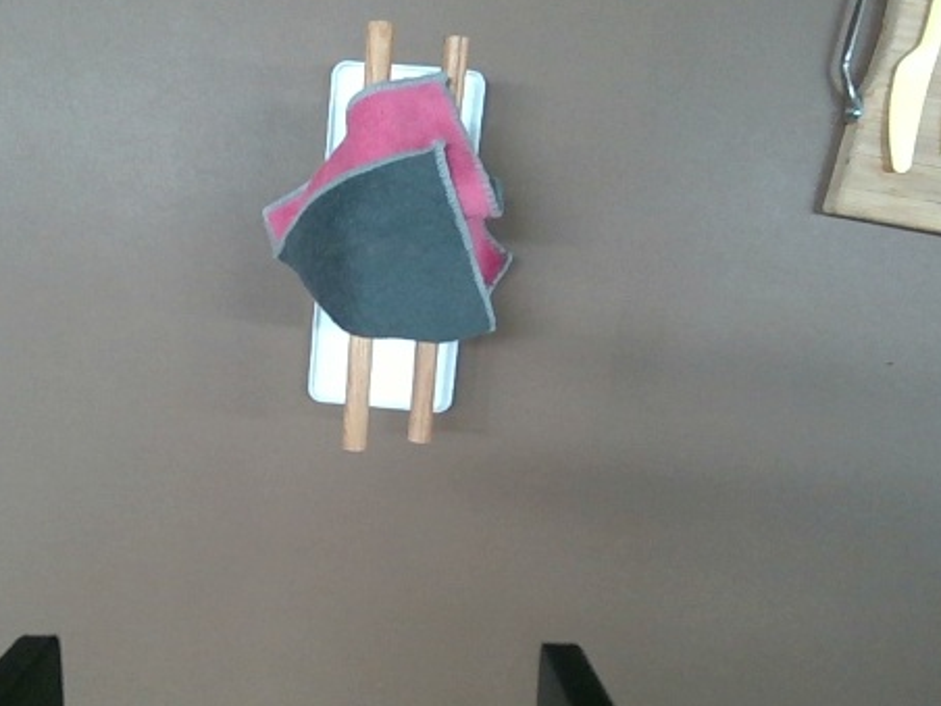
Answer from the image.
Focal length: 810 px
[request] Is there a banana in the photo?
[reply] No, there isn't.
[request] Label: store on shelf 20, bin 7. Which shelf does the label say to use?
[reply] Shelf 20
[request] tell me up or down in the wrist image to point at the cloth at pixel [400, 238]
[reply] up
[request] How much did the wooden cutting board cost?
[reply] Can't tell from the photo.
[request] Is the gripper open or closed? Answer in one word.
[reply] Open
